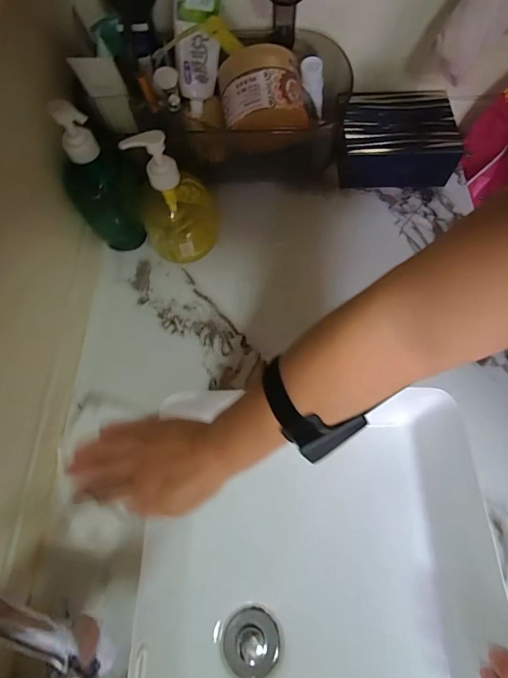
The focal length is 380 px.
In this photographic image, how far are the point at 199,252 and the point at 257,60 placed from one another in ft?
0.756

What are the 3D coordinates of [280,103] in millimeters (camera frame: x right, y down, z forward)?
(29, -253, 386)

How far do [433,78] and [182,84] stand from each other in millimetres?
344

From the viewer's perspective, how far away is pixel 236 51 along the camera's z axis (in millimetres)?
389

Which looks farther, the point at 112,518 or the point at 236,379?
the point at 236,379

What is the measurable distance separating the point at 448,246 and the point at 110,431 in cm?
36.0

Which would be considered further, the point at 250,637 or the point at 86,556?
the point at 250,637

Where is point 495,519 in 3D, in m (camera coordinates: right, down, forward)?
(0.232, 0.170, 0.383)

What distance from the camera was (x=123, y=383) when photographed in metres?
0.497

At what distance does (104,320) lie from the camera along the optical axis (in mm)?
505

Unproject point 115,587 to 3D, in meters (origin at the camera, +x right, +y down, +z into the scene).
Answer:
(-0.126, 0.224, 0.384)

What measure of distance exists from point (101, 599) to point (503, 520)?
1.247 ft

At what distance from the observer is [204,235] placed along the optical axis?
0.487 meters

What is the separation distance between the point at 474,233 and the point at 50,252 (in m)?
0.465

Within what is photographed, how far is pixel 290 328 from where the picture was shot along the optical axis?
0.517m

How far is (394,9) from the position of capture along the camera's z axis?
0.439 meters

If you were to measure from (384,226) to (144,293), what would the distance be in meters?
0.325

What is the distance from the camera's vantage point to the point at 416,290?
25.7 cm

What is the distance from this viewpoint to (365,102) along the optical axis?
1.637ft

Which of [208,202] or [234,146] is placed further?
[208,202]

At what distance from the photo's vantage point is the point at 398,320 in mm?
266
